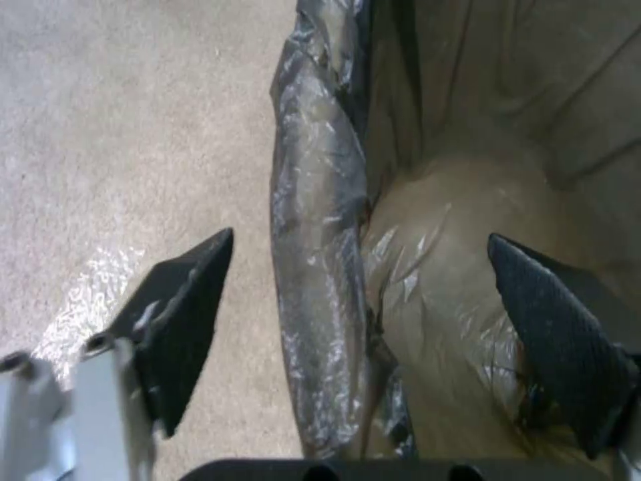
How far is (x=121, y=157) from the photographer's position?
1.084 feet

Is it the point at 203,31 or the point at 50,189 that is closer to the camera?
the point at 50,189

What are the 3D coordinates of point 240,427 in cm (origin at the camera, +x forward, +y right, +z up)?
(26.8, -6.6, -11.2)

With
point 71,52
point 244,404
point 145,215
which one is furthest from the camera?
point 71,52

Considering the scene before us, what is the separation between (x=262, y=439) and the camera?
0.875 ft

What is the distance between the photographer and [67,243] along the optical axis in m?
0.303

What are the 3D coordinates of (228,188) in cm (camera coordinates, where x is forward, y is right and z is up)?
(32.8, -9.2, 4.2)

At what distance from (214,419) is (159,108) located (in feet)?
0.805

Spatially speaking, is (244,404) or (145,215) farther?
(145,215)

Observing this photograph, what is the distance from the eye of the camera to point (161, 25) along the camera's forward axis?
0.378 m

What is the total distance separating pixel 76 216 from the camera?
311 mm

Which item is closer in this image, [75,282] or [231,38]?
[75,282]

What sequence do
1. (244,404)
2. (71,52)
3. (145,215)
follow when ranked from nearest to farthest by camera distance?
(244,404) → (145,215) → (71,52)

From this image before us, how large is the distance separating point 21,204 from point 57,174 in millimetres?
37

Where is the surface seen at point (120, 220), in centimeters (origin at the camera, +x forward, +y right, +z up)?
(31.2, -19.1, 1.7)

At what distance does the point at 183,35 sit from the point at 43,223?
0.683 feet

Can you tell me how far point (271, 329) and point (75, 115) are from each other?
0.884ft

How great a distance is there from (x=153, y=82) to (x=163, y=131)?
0.051 m

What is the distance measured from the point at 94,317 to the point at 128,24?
256 millimetres

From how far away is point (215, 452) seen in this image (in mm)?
264

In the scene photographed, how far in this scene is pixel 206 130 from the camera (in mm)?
345

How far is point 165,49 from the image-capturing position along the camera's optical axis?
1.213 ft

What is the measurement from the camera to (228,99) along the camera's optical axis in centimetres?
35.8
